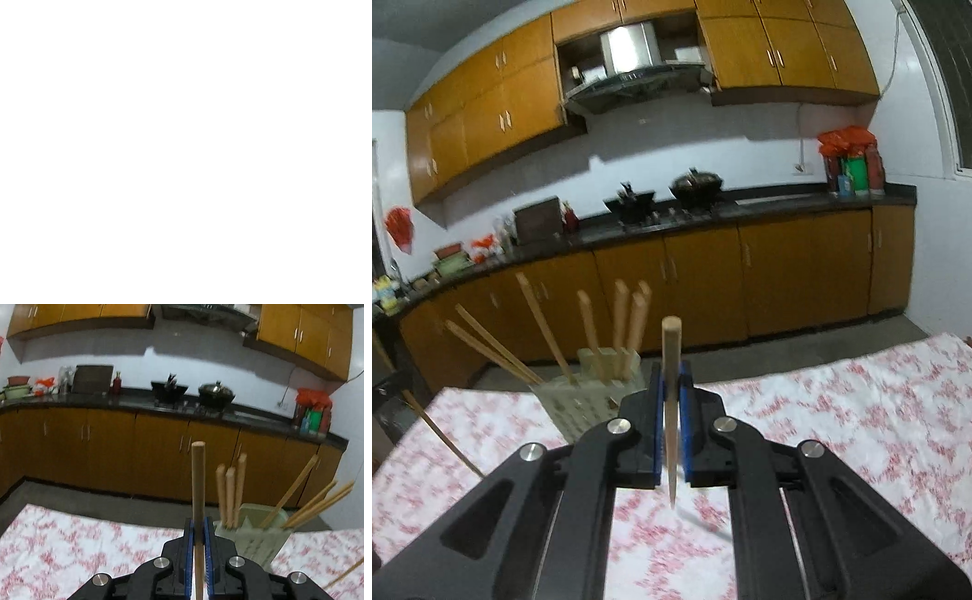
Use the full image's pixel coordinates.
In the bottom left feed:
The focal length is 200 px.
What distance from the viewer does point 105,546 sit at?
0.35 metres

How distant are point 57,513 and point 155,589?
469 mm

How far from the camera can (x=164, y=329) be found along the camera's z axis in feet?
5.46

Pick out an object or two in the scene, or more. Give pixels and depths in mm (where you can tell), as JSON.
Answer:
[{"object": "pale green perforated holder", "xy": [260, 538], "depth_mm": 268}, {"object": "flowered tablecloth", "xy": [49, 554], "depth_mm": 289}, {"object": "wooden chopstick", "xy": [199, 483]}]

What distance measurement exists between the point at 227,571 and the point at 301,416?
218.0 cm

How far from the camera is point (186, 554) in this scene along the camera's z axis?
0.08 metres

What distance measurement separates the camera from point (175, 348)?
1728 mm

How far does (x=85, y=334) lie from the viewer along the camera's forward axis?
1.62m

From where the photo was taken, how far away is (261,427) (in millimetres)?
1418

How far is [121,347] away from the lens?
5.584ft

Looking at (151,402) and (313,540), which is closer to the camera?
(313,540)

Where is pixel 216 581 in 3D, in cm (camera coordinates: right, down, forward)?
(1.3, 5.0, 6.4)

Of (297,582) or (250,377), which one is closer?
(297,582)

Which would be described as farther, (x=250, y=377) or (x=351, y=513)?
(x=250, y=377)

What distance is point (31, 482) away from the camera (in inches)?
59.61

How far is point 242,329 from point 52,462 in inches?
81.03

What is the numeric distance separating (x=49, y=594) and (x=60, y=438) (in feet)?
4.69

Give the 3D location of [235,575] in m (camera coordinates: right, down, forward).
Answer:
(0.021, 0.050, 0.066)
